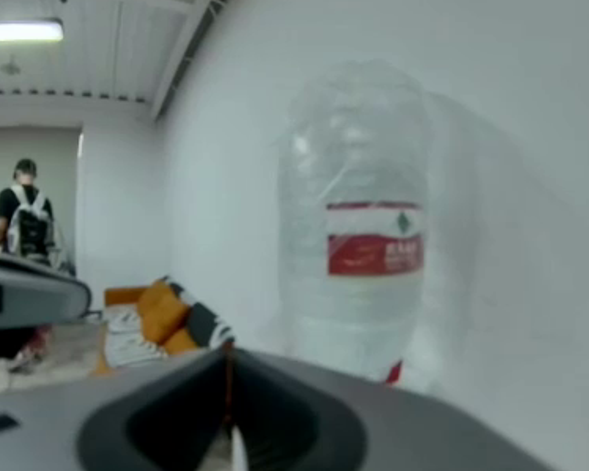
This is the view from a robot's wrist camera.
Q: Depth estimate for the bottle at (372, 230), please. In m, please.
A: Approx. 0.32m.
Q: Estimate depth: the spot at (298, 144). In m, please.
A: Approx. 0.39m.
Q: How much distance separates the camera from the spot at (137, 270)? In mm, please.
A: Approx. 2482mm.
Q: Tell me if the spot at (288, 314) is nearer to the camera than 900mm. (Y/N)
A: Y.
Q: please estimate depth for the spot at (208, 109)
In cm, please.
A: Approx. 139cm.
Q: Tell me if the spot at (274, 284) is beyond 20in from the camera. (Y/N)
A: Y.
